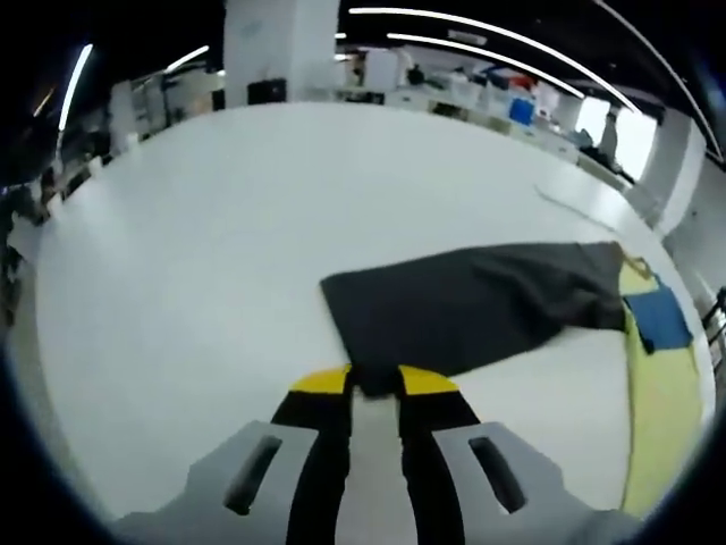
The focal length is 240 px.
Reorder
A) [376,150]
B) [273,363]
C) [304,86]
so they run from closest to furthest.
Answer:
[273,363] → [376,150] → [304,86]

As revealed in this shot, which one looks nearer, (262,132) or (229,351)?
(229,351)

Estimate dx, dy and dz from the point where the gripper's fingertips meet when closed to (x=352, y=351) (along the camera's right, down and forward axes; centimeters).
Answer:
(-0.9, -0.1, 1.5)

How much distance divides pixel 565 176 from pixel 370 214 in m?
0.659

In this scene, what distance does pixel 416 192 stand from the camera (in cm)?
30.2

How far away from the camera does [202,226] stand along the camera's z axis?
0.237m

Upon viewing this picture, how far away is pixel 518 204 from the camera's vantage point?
1.009 feet

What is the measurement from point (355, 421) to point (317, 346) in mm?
54

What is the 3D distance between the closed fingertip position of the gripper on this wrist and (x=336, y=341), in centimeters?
3.3

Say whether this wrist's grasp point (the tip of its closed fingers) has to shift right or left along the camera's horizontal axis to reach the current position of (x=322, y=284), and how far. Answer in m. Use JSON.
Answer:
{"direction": "left", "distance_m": 0.034}

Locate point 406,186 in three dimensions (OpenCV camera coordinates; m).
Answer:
(0.047, -0.111, 0.312)

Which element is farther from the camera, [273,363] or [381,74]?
[381,74]

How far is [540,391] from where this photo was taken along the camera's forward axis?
0.122 m

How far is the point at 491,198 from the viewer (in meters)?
0.310

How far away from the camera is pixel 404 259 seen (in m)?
0.206

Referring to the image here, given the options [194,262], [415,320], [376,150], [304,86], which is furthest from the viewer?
[304,86]

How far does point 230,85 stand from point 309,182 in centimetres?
323.9

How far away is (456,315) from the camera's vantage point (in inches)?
6.33

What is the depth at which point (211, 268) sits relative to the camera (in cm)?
18.8

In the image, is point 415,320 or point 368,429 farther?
point 415,320

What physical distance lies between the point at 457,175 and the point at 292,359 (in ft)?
1.174

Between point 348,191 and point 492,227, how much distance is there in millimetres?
184

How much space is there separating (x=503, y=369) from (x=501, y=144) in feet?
2.339

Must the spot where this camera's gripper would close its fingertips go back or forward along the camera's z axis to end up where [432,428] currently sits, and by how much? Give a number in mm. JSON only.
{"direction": "back", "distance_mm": 59}

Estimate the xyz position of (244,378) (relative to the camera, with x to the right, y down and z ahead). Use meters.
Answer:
(-0.078, 0.067, 0.122)

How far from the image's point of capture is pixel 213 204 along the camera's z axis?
10.72 inches

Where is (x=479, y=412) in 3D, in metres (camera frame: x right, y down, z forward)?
(0.064, 0.087, 0.116)
